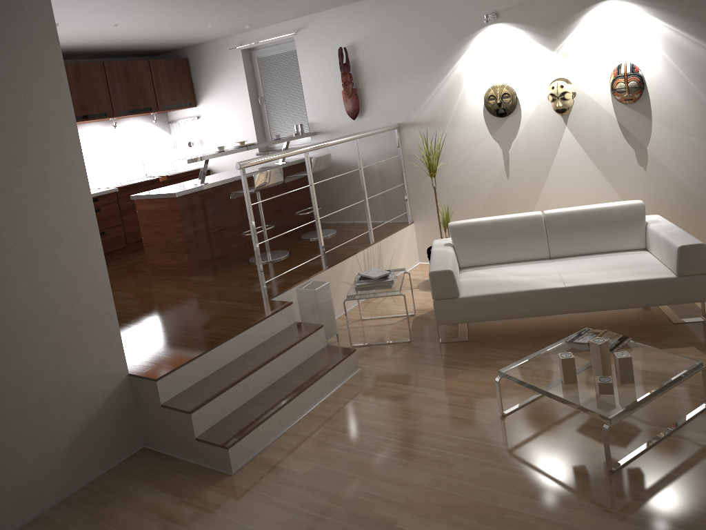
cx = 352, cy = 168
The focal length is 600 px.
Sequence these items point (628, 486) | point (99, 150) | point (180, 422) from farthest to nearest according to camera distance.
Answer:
point (99, 150) > point (180, 422) > point (628, 486)

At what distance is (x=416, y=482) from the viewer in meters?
2.85

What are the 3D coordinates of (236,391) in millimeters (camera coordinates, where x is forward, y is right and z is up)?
(3531, -683, -1305)

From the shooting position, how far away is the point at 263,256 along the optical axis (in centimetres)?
578

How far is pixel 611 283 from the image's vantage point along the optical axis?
13.0ft

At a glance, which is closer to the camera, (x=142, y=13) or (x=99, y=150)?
(x=142, y=13)

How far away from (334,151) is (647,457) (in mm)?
4561

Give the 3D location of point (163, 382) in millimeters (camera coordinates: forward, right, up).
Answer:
(3423, -1073, -1214)

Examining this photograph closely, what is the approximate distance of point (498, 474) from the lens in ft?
9.22

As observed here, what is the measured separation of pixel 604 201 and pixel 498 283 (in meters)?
1.64

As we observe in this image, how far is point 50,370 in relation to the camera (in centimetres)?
316

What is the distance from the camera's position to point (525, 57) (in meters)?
5.40

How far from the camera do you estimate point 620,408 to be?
2.75 m

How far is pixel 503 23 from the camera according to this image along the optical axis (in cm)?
545

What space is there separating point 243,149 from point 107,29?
1651 mm

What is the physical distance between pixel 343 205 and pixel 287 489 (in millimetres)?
4071

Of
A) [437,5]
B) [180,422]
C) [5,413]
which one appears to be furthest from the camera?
[437,5]

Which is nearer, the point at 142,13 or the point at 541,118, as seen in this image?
the point at 142,13

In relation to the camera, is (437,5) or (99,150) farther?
(99,150)

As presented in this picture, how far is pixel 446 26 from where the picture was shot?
5.76 m

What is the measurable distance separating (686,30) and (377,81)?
112 inches

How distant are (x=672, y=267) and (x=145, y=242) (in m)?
4.51

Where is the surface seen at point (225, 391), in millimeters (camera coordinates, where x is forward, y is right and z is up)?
(3469, -731, -1282)
